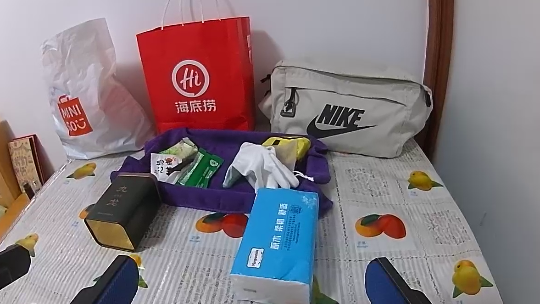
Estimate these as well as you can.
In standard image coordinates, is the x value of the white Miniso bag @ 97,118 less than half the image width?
yes
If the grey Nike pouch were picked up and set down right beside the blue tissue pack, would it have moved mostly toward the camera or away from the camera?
toward the camera
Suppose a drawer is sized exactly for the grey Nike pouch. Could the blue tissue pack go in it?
yes
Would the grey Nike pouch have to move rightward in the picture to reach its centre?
no
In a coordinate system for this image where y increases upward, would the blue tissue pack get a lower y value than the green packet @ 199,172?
yes
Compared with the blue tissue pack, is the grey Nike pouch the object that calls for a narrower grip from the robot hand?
no
